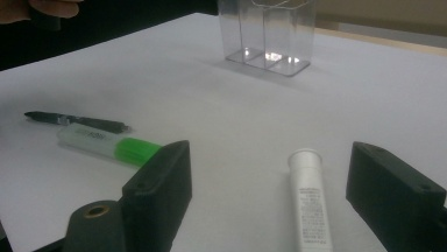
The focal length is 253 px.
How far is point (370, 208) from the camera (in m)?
0.086
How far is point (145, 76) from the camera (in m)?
0.372
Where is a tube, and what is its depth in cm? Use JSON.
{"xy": [314, 212], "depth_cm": 15.6}
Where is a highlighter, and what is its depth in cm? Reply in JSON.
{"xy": [107, 142], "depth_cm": 23.7}
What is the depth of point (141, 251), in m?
0.069
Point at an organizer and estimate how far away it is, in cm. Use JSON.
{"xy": [267, 35], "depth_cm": 32.5}
